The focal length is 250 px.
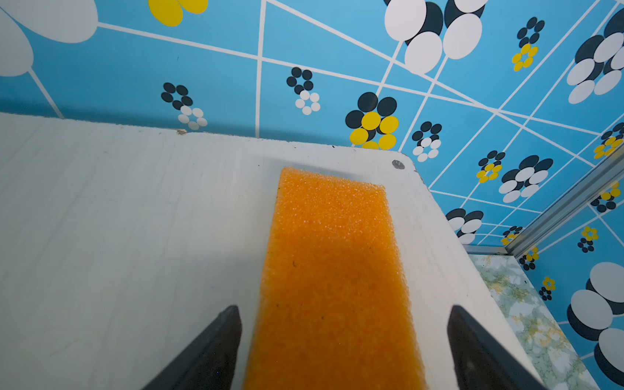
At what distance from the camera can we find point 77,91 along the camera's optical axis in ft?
1.171

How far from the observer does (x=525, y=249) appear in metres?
0.665

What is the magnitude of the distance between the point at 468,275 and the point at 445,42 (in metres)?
0.315

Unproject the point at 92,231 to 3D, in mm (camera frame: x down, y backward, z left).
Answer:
(15, -133, 102)

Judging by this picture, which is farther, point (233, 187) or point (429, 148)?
point (429, 148)

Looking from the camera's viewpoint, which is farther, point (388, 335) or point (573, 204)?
point (573, 204)

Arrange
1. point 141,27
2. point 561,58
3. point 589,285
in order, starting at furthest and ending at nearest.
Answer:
point 589,285 → point 561,58 → point 141,27

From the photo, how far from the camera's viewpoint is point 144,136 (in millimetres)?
179

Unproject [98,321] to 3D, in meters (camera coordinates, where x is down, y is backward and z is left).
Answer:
(0.045, -0.111, 0.081)

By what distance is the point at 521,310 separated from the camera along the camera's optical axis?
55.2 cm

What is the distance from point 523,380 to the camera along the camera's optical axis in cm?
5.9

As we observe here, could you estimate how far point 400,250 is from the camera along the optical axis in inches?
6.26

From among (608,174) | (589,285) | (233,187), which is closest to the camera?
(233,187)

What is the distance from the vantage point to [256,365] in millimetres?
90

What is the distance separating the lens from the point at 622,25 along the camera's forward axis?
29.8 cm

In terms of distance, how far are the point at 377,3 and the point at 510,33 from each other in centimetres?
20.7

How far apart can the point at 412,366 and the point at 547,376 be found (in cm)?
63.4

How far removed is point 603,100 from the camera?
382mm

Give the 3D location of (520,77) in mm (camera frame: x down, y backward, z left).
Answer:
(-180, -354, -342)

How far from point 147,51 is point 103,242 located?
0.290 m

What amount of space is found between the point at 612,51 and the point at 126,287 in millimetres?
649

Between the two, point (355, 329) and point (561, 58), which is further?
point (561, 58)

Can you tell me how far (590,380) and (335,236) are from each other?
0.747 metres
